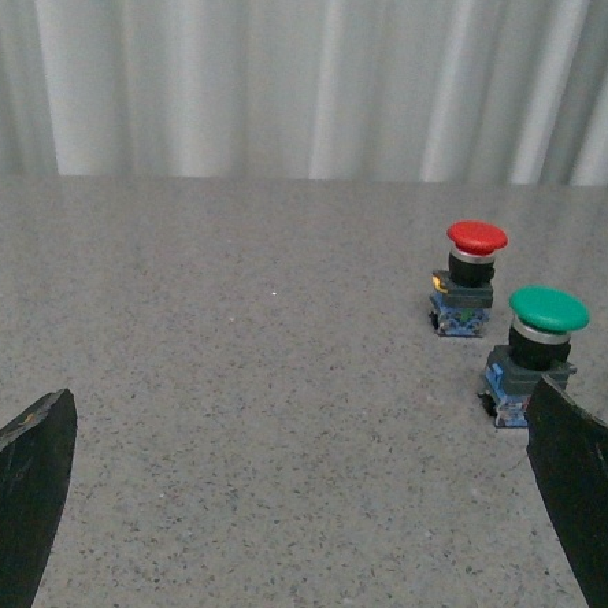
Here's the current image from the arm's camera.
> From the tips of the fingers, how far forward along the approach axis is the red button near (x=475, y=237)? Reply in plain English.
Counting only the direction the gripper points, the red button near (x=475, y=237) is ahead of the jaw tips by 245mm.
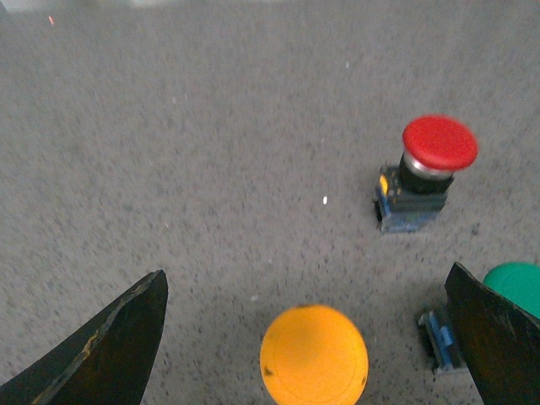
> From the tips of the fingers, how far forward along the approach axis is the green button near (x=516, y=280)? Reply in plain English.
Counting only the direction the gripper points, the green button near (x=516, y=280) is ahead of the jaw tips by 24mm.
